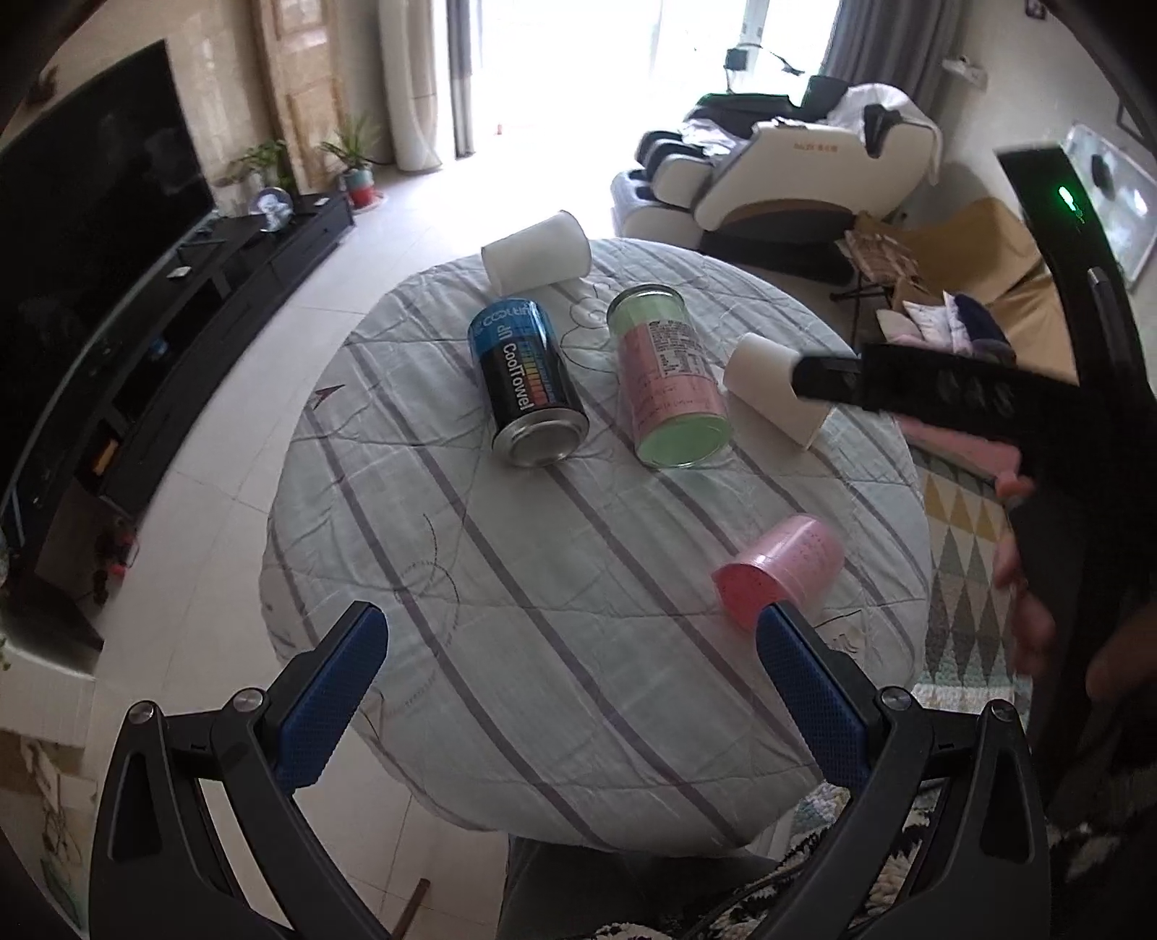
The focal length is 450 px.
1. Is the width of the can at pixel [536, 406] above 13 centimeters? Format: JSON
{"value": false}
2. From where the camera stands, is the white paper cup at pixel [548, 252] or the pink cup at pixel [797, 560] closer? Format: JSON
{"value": "pink cup"}
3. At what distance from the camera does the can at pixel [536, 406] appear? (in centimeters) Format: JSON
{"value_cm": 26.5}
